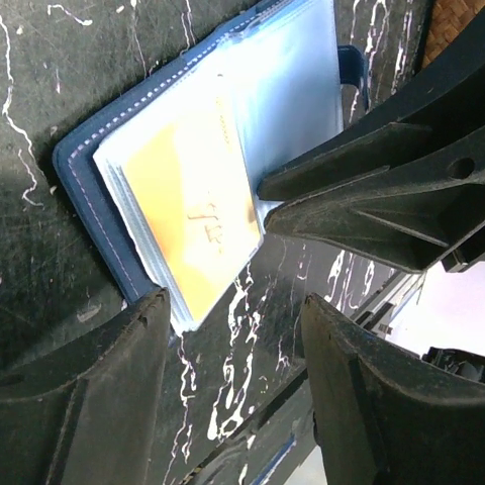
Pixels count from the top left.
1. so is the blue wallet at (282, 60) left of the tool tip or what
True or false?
False
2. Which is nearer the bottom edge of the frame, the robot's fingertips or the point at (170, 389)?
The point at (170, 389)
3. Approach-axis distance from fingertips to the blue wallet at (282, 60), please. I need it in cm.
9.5 cm
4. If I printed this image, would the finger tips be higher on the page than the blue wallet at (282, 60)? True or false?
False
